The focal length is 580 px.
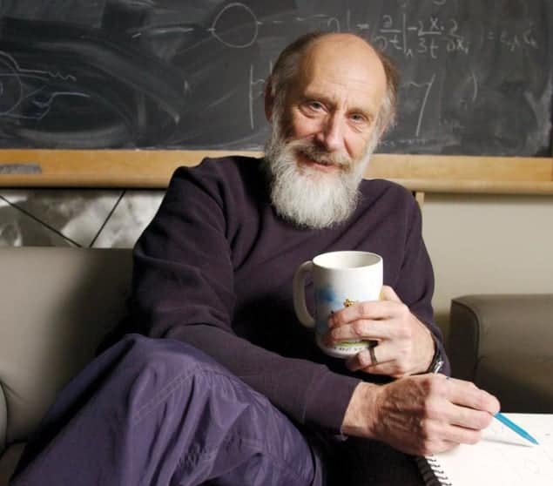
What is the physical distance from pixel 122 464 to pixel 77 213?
1.17 metres

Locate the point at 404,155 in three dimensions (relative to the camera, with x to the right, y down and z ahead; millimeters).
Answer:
(395, -270, 1785)

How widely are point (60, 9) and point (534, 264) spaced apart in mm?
1617

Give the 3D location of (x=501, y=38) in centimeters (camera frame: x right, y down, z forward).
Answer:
(69, -62, 177)

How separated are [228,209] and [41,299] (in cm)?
46

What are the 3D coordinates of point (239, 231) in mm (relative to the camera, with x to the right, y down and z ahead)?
(-72, -23, 1121)

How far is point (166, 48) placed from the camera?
66.7 inches

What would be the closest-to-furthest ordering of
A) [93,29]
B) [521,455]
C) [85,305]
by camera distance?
1. [521,455]
2. [85,305]
3. [93,29]

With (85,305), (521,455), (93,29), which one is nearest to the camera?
(521,455)

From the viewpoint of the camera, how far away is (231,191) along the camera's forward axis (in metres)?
1.13

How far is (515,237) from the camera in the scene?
181 centimetres

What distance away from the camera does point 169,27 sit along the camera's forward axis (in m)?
1.69

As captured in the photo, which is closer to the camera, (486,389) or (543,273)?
(486,389)

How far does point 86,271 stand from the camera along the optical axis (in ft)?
4.16

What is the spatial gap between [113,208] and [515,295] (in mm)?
1133

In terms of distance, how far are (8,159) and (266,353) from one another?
1172mm

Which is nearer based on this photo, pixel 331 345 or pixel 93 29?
pixel 331 345

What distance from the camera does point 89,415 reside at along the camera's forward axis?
0.65 m

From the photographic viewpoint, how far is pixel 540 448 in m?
0.75

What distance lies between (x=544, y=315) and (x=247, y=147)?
3.05 feet

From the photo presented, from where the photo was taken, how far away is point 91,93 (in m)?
1.69

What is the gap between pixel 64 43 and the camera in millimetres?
1660

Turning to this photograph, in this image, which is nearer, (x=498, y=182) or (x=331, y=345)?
(x=331, y=345)
